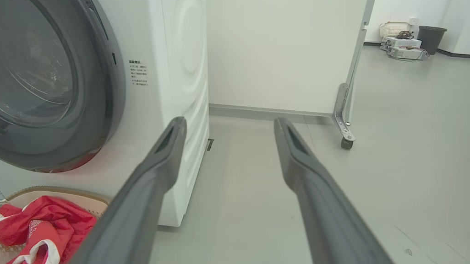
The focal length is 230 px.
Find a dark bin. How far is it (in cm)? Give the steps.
Pixel: (432, 36)
Opposite edges: (417, 38), (440, 42)
Apparent size = √((440 - 417)² + (42 - 38)²) = 23 px
Actual size ≈ 21.4 cm
Distance from the camera = focal length × actual size / apparent size = 230 × 21.4 / 23 = 214.0 cm
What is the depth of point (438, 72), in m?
1.600
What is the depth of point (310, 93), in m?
0.946
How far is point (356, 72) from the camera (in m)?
0.889
